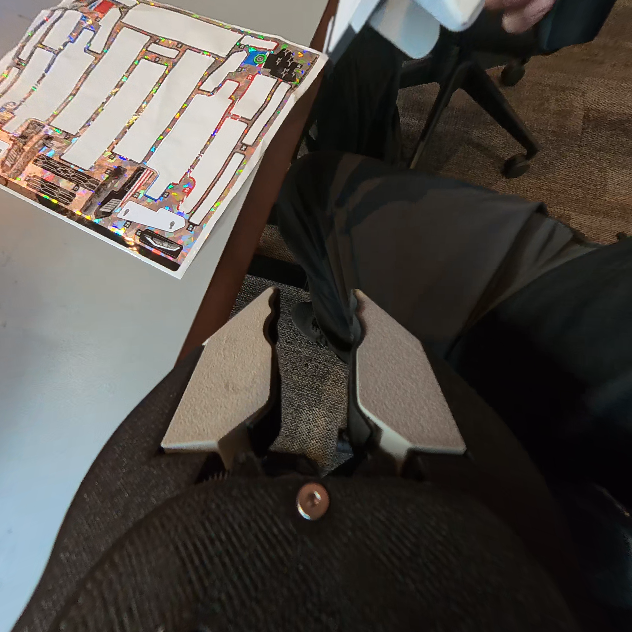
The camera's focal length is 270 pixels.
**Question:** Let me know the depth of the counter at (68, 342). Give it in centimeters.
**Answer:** Approx. 13 cm.

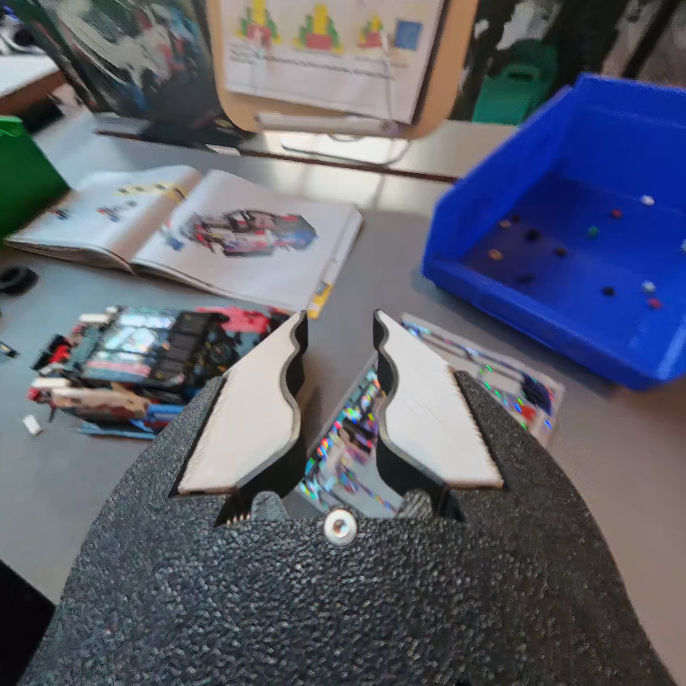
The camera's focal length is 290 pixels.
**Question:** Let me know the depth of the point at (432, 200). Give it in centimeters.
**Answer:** Approx. 40 cm.

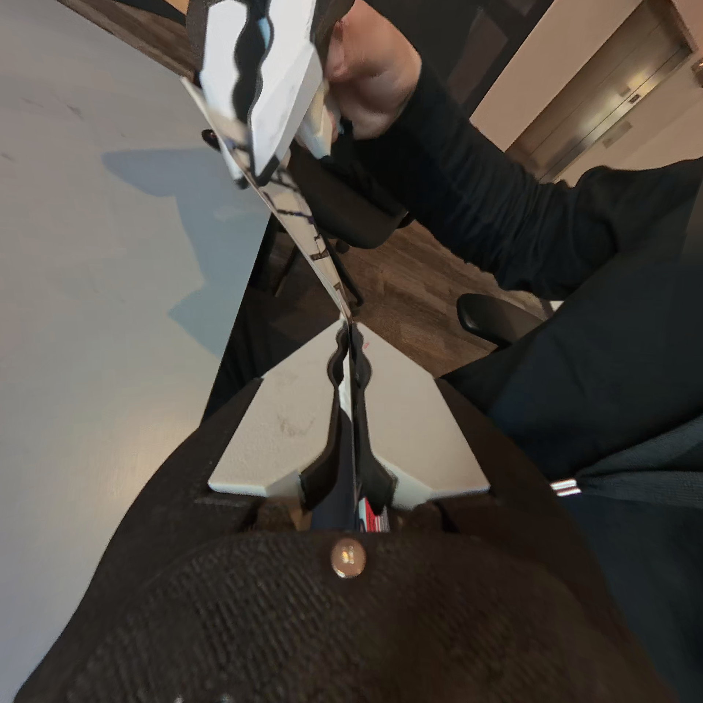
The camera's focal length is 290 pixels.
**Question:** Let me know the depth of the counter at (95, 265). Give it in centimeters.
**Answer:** Approx. 17 cm.

